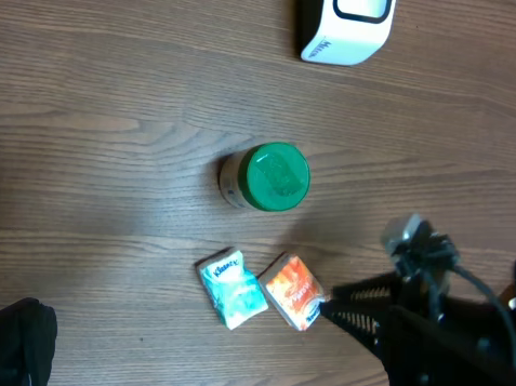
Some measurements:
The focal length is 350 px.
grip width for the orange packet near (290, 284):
5.5 centimeters.
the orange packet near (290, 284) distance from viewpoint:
39.2 centimeters.
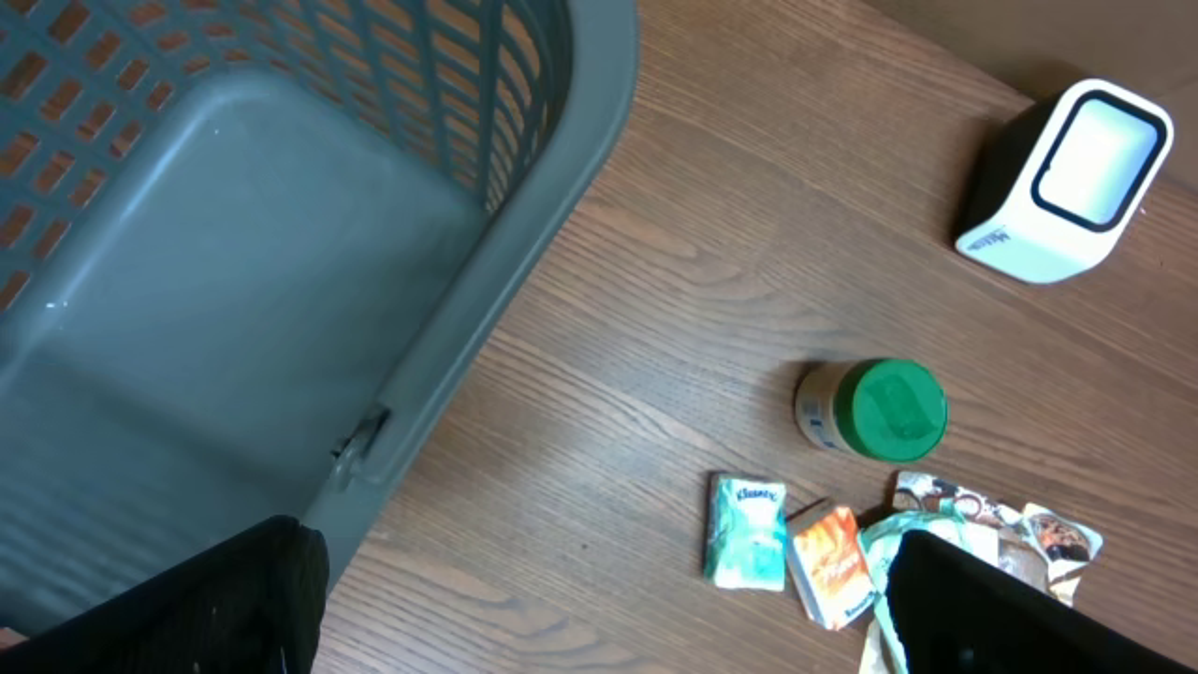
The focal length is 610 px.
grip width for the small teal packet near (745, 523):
5.2 centimeters.
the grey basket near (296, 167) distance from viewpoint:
40.0 centimeters.
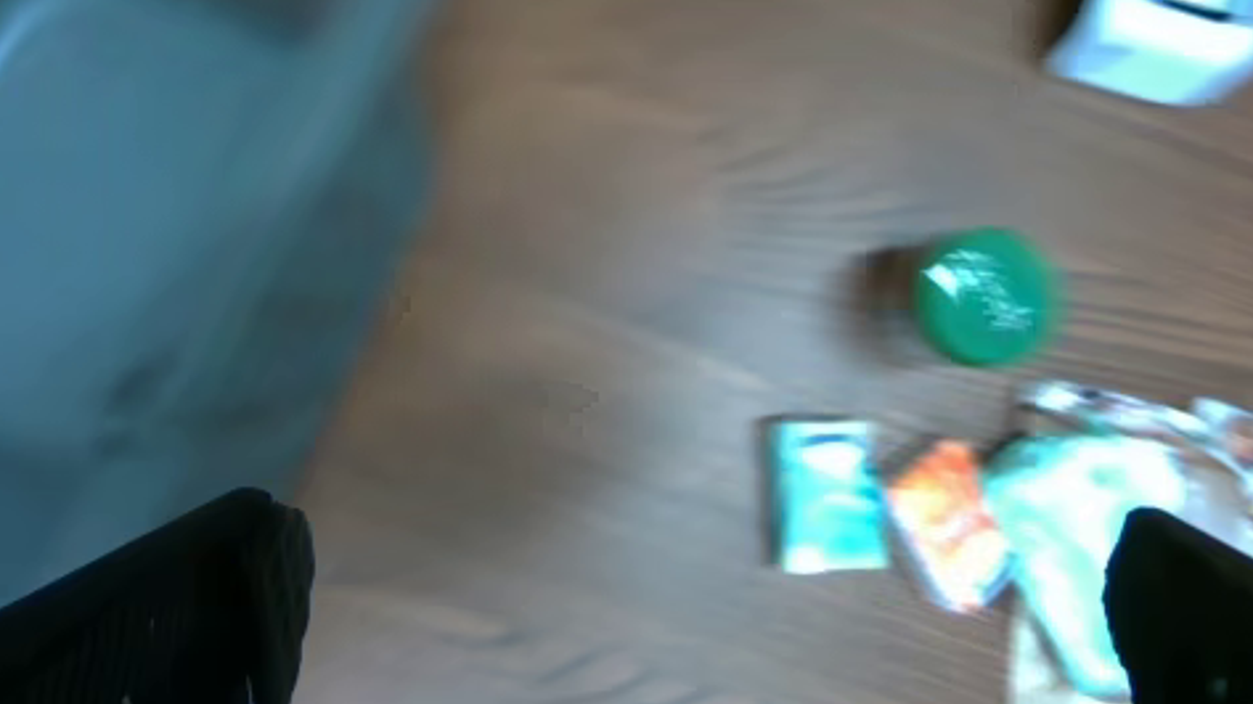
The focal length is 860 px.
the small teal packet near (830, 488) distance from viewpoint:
42.9 centimeters.
